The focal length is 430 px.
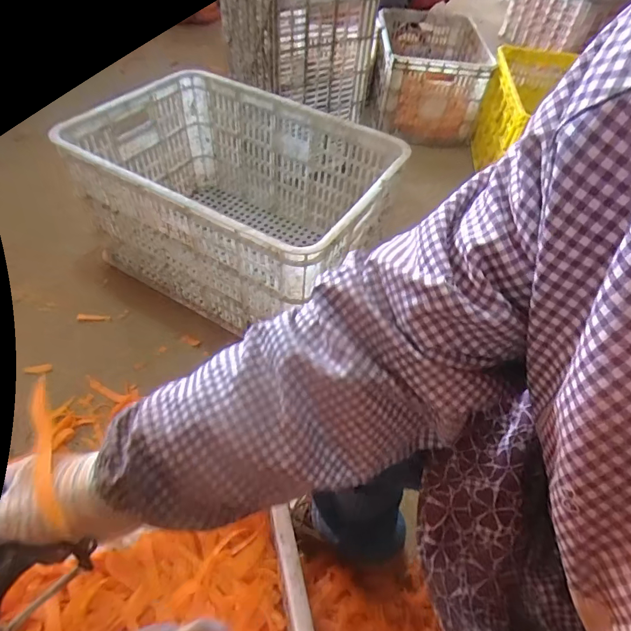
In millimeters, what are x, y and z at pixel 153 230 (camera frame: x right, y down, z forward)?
(-303, -158, 797)

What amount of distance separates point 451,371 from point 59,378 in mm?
789

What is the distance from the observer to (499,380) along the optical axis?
263 mm

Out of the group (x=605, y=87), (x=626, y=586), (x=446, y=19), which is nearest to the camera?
(x=605, y=87)

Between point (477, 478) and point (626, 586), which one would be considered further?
point (477, 478)

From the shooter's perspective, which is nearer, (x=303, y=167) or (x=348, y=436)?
(x=348, y=436)

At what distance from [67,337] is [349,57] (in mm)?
819

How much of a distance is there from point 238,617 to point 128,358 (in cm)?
52.4

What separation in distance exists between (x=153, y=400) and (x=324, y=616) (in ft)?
1.450

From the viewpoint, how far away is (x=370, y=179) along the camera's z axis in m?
0.874

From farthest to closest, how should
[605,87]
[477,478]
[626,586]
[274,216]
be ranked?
[274,216] → [477,478] → [626,586] → [605,87]

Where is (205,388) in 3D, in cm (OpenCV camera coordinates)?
(-7.0, 4.7, 27.2)

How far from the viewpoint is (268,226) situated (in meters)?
1.087

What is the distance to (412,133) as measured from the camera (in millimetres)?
1293

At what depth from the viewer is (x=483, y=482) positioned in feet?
1.014

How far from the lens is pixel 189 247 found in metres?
0.772

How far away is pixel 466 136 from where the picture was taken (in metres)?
1.341

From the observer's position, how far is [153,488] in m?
0.259

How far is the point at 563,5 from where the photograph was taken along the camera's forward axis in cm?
156.7

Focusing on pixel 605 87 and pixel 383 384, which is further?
pixel 383 384

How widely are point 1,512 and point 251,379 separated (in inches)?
6.79

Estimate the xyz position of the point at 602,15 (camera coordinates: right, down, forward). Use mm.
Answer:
(1073, -1123, 1597)

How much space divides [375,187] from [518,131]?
0.543m
